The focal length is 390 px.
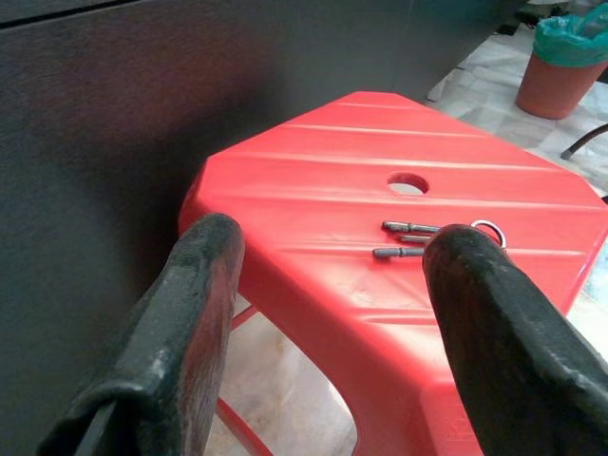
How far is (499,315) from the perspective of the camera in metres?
0.065

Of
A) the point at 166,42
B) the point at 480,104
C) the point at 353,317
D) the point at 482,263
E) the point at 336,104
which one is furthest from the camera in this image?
the point at 480,104

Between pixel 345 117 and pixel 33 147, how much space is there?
0.824 feet

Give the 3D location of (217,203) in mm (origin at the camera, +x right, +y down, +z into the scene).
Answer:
(-62, -16, 269)

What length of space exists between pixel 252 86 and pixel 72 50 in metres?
0.170

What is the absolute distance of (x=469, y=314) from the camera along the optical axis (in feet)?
0.248

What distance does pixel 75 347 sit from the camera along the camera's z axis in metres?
0.316

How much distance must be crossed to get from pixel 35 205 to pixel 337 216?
192mm

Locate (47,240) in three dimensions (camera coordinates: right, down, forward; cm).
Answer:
(-17.2, 1.0, 25.4)

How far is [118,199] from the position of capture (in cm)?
28.8

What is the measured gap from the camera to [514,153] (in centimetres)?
34.8

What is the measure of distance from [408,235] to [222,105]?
0.651 ft

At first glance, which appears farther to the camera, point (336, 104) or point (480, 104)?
point (480, 104)

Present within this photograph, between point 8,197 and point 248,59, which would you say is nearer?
point 8,197

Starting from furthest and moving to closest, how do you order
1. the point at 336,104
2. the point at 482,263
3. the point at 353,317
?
the point at 336,104, the point at 353,317, the point at 482,263

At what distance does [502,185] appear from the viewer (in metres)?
0.310

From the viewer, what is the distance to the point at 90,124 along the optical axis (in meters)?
0.244

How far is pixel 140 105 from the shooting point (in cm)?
26.8

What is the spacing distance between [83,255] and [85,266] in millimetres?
11

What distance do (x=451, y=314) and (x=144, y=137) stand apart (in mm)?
264

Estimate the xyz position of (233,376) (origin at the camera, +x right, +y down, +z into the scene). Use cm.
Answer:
(-11.7, 24.1, 61.5)

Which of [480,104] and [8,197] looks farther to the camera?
[480,104]

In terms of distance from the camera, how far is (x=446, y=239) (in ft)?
0.306
